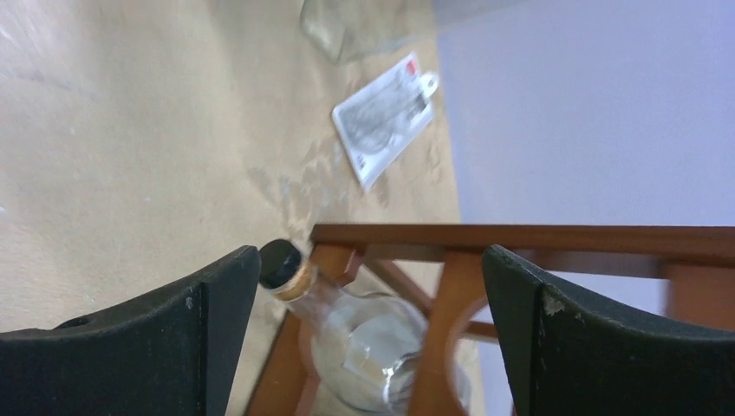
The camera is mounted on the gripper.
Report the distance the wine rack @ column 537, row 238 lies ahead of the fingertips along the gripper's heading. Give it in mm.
36

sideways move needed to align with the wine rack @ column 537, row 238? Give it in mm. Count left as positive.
-91

